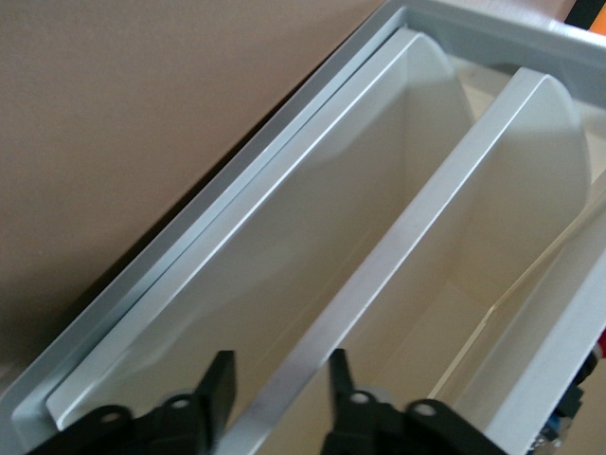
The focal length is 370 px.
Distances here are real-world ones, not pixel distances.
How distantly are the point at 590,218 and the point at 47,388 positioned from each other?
0.286m

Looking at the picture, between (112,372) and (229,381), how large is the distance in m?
0.058

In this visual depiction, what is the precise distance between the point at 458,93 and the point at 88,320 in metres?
0.238

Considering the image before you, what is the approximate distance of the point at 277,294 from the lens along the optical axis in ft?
0.844

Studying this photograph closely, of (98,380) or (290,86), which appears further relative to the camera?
(290,86)

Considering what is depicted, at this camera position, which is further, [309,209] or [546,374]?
[309,209]

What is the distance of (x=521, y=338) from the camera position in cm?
16.7

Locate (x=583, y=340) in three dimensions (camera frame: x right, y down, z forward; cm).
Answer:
(10.9, 4.3, 14.3)

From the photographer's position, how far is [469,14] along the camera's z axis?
0.644 feet

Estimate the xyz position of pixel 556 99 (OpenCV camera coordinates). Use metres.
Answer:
(0.130, -0.069, 0.189)

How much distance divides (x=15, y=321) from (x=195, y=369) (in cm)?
10.4

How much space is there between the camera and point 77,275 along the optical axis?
0.515ft

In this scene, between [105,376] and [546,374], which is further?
[105,376]

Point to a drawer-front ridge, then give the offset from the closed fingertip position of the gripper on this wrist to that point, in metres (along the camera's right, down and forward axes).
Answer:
(407, 218), offset (0.057, -0.068, 0.004)

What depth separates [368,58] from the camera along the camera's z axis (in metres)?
0.212

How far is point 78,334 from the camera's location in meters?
0.163

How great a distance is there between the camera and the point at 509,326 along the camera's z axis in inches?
7.60

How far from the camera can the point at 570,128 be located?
0.196 metres
